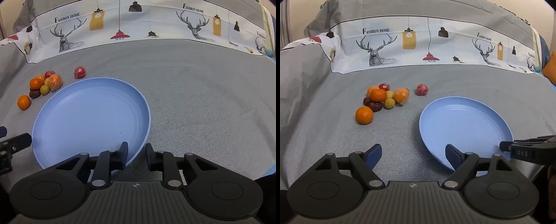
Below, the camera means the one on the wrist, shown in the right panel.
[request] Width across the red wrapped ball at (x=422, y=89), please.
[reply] 3.3 cm
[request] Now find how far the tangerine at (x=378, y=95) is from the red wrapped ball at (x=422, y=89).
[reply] 12.2 cm
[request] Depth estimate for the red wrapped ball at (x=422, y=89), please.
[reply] 34.8 cm
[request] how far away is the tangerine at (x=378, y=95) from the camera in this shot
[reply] 29.4 cm
